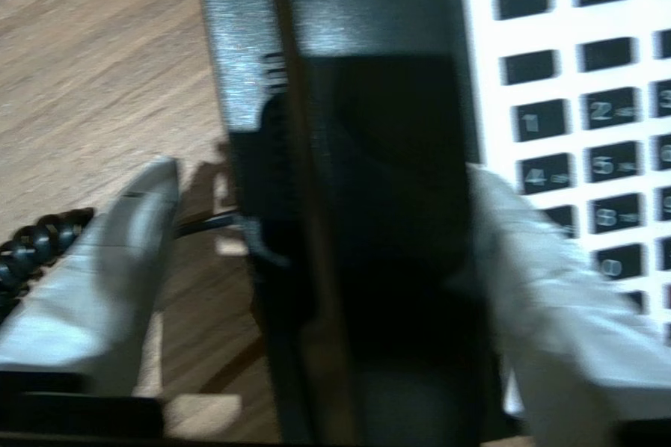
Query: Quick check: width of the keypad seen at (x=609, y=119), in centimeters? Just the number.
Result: 1.0
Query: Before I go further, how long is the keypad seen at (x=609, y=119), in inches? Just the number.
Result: 0.6
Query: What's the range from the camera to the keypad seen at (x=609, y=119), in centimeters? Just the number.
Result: 14.0
